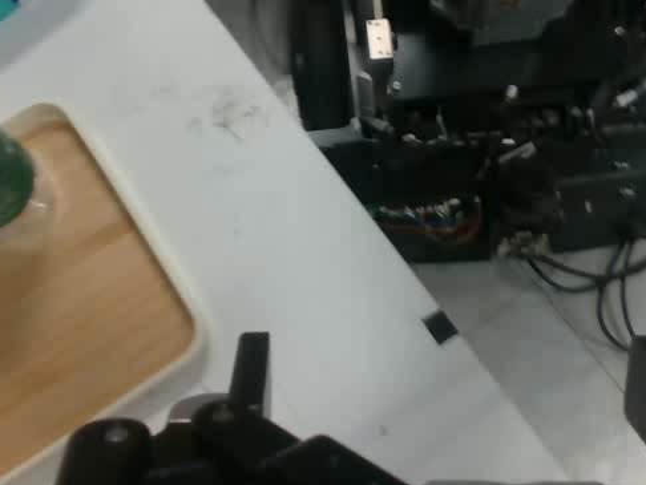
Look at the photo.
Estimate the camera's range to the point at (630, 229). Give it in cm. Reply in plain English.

In this image, the depth of the point at (630, 229) is roughly 107.5 centimetres.

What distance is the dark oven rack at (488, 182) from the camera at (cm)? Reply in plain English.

I don't see any dark oven rack in this image.

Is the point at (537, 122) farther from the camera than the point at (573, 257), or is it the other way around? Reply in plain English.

Of the point at (537, 122) and the point at (573, 257), the one with the larger depth is the point at (573, 257).

